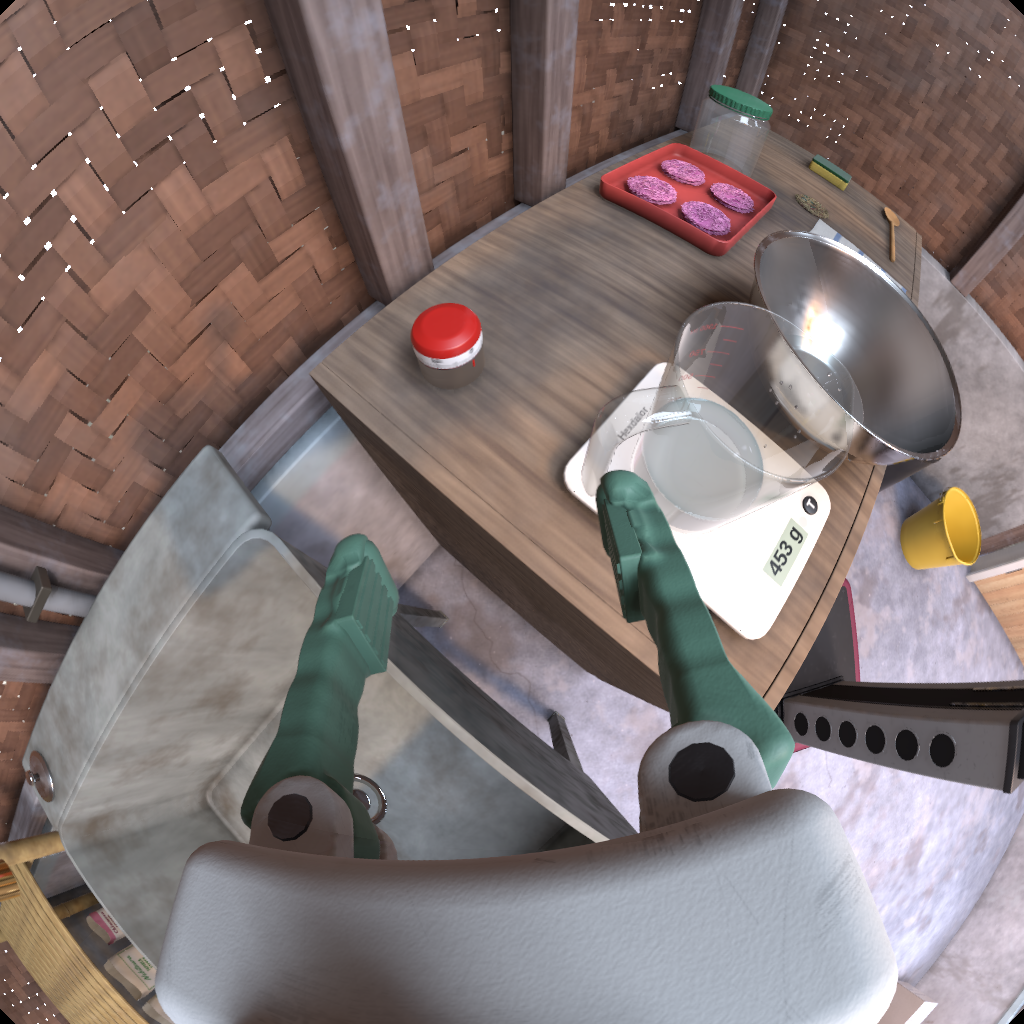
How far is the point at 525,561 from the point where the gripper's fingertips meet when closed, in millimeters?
206

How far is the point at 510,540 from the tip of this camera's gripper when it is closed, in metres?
0.21

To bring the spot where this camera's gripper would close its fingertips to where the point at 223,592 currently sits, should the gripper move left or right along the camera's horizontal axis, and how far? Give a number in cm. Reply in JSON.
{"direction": "left", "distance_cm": 24.9}

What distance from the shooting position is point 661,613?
81 mm

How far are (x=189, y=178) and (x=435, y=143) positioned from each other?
0.956ft

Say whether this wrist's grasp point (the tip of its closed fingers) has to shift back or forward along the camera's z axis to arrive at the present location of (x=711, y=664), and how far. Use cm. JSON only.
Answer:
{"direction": "back", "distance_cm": 7.0}

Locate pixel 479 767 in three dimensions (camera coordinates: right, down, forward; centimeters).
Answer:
(-4.5, 35.6, 52.6)

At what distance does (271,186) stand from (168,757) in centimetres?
66.0

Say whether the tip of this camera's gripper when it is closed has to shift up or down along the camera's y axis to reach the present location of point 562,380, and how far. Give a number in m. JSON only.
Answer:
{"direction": "up", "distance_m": 0.133}

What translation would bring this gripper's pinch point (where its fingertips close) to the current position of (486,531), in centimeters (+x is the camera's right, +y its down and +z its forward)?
(-1.4, 0.5, 21.3)

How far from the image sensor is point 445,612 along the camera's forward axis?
112.9cm

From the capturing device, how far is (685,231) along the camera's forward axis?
0.44m

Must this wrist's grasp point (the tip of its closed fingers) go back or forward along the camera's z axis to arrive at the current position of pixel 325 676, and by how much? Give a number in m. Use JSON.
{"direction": "back", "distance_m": 0.049}

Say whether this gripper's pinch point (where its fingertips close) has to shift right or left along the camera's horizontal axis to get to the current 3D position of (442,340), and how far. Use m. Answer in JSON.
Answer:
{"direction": "left", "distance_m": 0.050}

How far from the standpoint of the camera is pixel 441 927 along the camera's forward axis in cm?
2.8

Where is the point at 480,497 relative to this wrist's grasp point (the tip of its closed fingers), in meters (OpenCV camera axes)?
(-0.019, -0.023, 0.221)

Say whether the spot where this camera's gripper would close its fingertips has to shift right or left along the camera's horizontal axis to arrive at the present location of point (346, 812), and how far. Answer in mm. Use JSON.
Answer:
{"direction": "left", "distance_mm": 21}

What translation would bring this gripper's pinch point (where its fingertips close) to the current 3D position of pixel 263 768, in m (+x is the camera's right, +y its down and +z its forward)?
(-0.041, 0.039, -0.072)

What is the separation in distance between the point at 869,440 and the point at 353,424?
1.620ft

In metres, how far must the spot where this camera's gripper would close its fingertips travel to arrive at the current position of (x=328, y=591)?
0.05
